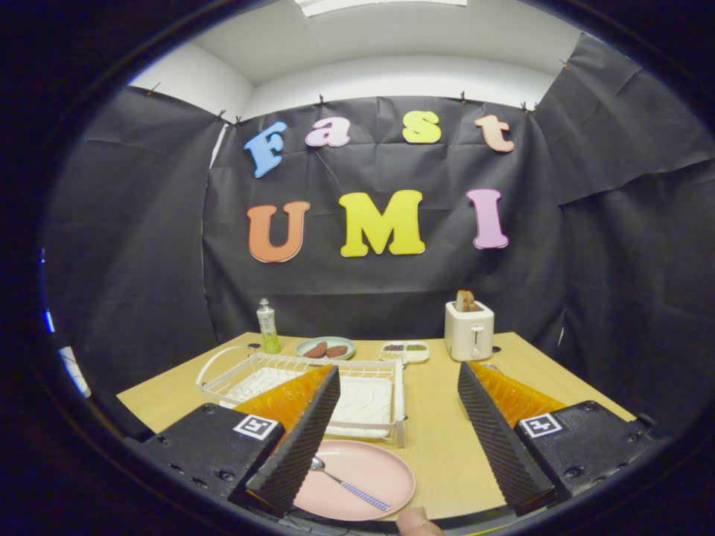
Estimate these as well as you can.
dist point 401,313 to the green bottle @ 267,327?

Point 401,313 and the green bottle @ 267,327 sit about 20.1 in from each other.

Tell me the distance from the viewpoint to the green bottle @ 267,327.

The green bottle @ 267,327 lies at roughly 29.3 in from the camera.

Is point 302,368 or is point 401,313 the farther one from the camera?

Of the two, point 302,368 and point 401,313, the farther is point 401,313.

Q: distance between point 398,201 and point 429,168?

Straight-line distance, point 398,201 to point 429,168: 8.5 in.

